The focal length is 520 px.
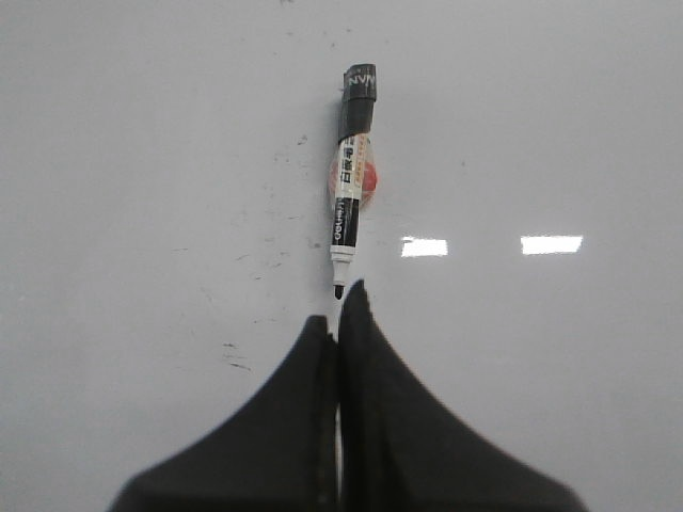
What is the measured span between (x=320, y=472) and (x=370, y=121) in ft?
0.88

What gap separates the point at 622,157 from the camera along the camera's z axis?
32.2cm

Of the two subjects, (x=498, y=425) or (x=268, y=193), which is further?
(x=268, y=193)

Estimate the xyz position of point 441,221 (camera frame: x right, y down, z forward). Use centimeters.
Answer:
(6.1, -0.7, 32.4)

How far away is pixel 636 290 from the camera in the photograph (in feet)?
1.02

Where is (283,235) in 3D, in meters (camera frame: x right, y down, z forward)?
(-0.037, 0.002, 0.328)

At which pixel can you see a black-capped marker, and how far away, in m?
[351,181], 0.303 m

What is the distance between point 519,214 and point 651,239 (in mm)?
78

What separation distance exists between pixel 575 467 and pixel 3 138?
0.40 m

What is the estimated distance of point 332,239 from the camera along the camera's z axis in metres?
0.30

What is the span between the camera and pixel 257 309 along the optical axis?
32.3 centimetres

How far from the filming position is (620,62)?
0.33m

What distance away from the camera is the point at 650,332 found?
305mm

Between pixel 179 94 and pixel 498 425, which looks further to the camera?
pixel 179 94

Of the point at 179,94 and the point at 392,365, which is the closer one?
the point at 392,365

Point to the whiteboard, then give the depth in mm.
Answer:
[161, 160], 338 mm

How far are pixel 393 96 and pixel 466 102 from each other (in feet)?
0.15

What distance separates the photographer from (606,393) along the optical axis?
0.30 meters

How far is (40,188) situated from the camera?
1.116 ft
